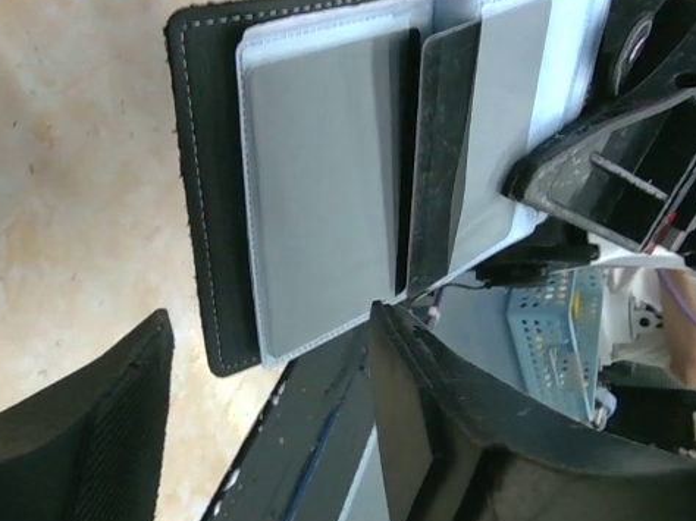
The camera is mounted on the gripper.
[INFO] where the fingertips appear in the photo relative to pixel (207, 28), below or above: below
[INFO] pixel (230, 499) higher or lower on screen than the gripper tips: lower
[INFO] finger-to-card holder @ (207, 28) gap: 6.8 centimeters
